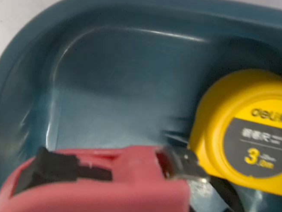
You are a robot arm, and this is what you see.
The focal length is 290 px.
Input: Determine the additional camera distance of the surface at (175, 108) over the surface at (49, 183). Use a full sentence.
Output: Along the optical axis, the surface at (175, 108) is offset behind the surface at (49, 183) by 10.1 centimetres.
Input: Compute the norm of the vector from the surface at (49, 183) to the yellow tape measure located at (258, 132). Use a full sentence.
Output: The distance separating the surface at (49, 183) and the yellow tape measure located at (258, 132) is roughly 11.4 centimetres.
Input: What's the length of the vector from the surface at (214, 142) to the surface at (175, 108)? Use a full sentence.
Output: As the crow flies, the surface at (214, 142) to the surface at (175, 108) is 2.7 centimetres.
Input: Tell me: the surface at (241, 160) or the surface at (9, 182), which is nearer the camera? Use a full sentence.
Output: The nearer to the camera, of the surface at (241, 160) and the surface at (9, 182), is the surface at (9, 182).
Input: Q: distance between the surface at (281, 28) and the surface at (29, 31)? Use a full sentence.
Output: The distance of the surface at (281, 28) from the surface at (29, 31) is about 8.2 centimetres.
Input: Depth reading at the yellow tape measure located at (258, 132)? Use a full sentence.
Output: From the lens, the yellow tape measure located at (258, 132) is about 15.8 centimetres away.
